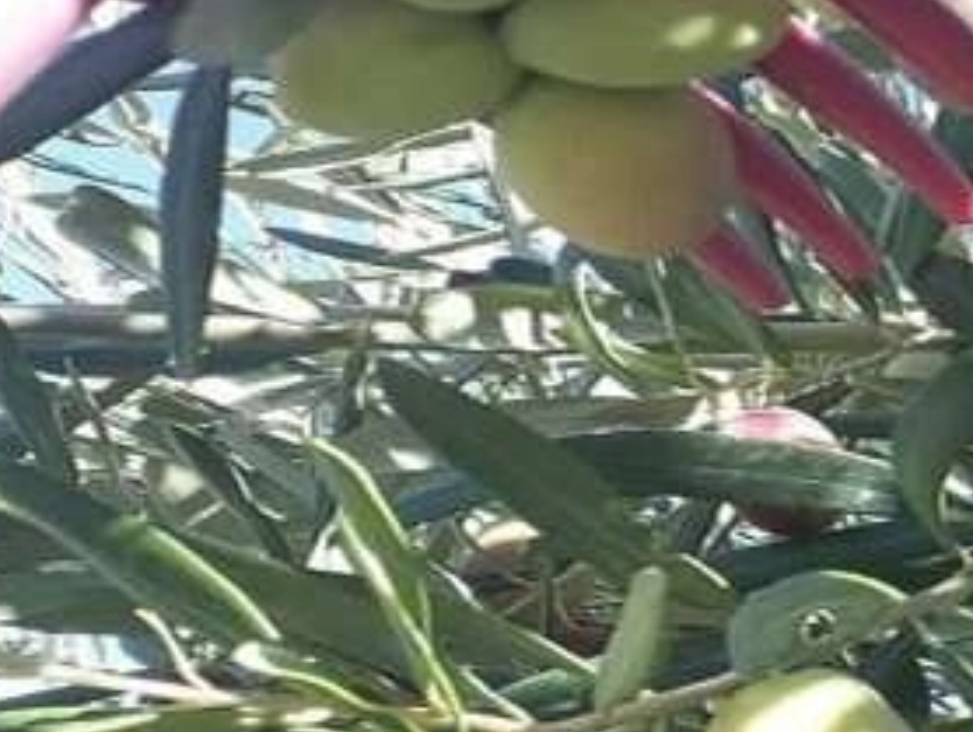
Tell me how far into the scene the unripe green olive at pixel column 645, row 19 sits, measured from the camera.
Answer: Approximately 37.9 cm
